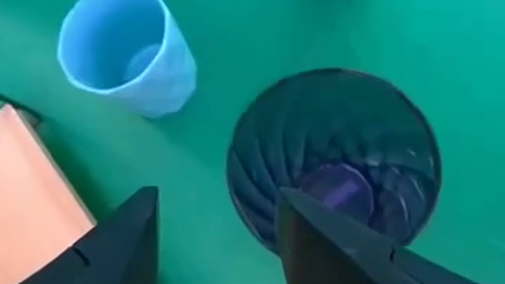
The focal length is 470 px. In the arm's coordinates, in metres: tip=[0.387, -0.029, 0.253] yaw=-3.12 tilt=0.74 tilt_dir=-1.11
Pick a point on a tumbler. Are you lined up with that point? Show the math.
Tumbler: pixel (333, 164)
Going straight down, the gripper lands at: (326, 247)
Error right in the picture: about 0.011 m
Error up in the picture: about 0.059 m
Picture right, in the arm's axes = (cos(yaw), sin(yaw)) = (cos(-3.12), sin(-3.12)) = (-1.000, -0.022)
Picture up, in the arm's axes = (-sin(yaw), cos(yaw)) = (0.022, -1.000)
Move = error right * picture right + error up * picture up = 0.011 * (-1.000, -0.022) + 0.059 * (0.022, -1.000) = (-0.010, -0.059) m
Target = tip + move = (0.387, -0.029) + (-0.010, -0.059) = (0.377, -0.088) m
Length of the move = sqrt((-0.010)^2 + (-0.059)^2) = 0.060 m
Lined up (within 0.02 m)? 0.060 >= 0.02, so no
